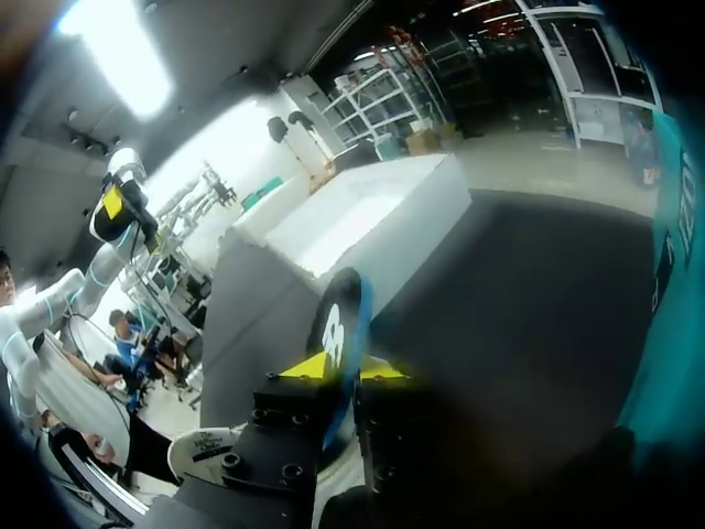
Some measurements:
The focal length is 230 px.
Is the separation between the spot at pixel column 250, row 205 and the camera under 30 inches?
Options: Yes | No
No
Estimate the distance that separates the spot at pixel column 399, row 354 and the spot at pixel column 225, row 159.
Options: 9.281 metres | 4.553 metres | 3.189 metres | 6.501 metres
4.553 metres
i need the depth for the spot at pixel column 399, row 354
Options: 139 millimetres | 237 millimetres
237 millimetres
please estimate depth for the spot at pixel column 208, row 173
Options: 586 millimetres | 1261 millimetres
1261 millimetres
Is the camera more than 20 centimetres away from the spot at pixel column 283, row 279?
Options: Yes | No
Yes
